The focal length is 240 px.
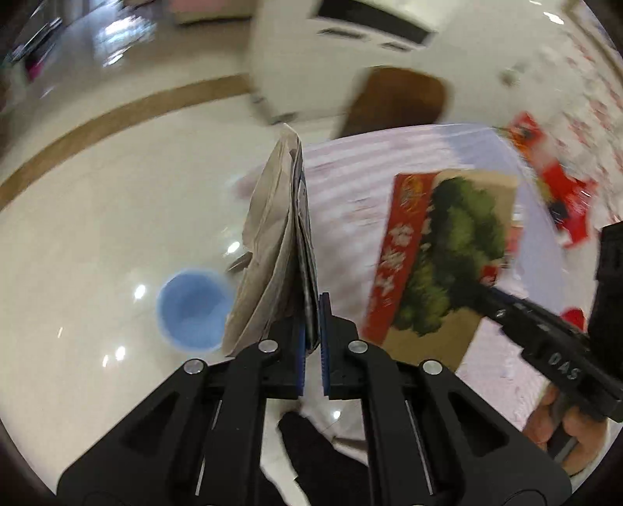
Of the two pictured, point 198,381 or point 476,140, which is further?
point 476,140

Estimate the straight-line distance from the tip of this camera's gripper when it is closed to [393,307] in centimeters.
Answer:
8.2

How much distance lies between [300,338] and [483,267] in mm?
127

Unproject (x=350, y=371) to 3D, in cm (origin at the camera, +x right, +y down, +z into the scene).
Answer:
(1.2, 4.2, 6.9)

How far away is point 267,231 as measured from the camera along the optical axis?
0.098 meters

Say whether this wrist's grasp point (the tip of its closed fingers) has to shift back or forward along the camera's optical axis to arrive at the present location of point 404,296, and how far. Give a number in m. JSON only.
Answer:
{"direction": "forward", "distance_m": 0.040}

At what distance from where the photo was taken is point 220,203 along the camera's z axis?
1.000m

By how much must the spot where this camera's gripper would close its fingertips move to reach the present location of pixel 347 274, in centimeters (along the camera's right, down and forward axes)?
(4.0, 0.3, 14.0)

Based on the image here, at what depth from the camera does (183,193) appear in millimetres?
954

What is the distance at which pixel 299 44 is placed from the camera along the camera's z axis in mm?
794

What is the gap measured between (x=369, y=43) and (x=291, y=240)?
1.349 metres

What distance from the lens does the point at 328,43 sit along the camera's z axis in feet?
2.746

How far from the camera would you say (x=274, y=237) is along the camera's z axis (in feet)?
0.320

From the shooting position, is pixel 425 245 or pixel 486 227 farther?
pixel 425 245

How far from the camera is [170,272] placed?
0.828 meters

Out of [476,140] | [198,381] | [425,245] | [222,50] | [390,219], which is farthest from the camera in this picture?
[222,50]

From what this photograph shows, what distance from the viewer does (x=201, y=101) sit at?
3.843 ft

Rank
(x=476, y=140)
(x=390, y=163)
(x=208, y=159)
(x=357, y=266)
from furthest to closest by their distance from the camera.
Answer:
(x=208, y=159)
(x=476, y=140)
(x=390, y=163)
(x=357, y=266)

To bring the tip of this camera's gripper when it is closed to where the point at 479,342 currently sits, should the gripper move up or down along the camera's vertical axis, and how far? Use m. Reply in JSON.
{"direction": "down", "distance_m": 0.137}

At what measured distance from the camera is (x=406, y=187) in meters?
0.175

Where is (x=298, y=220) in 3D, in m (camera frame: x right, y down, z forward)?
(-0.006, -0.008, 0.098)

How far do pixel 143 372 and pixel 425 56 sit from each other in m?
2.245

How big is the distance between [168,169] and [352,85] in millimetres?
1137

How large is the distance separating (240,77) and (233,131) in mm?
602

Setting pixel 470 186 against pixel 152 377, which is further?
pixel 152 377

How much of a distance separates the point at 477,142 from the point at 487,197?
67.6 centimetres

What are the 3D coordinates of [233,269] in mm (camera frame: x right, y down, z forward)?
(-311, 112, 900)
